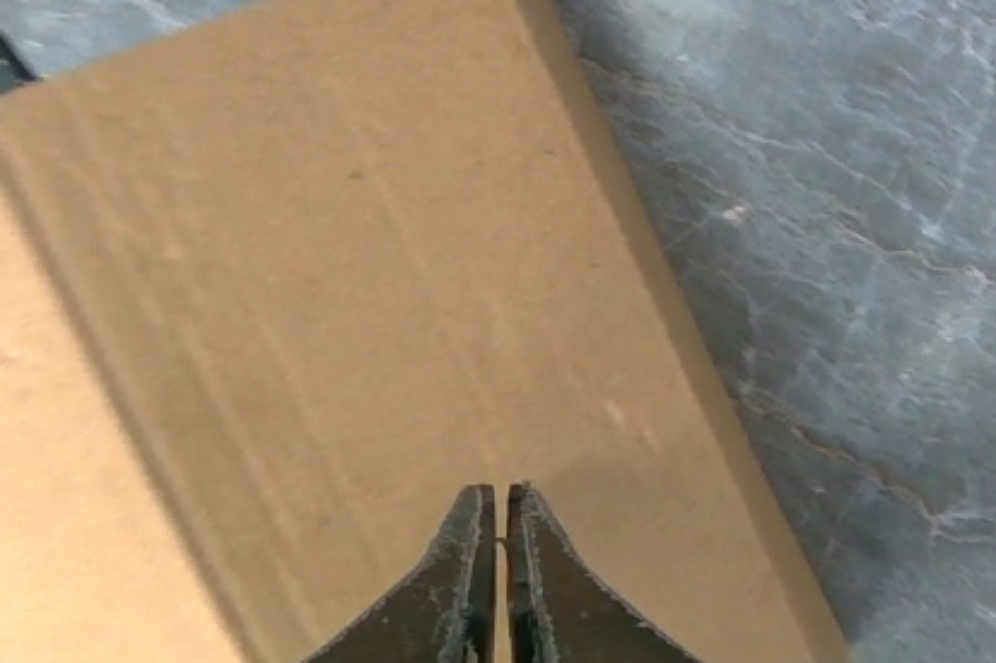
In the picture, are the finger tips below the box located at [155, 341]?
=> yes
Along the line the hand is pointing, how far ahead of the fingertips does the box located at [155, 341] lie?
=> 2.3 cm
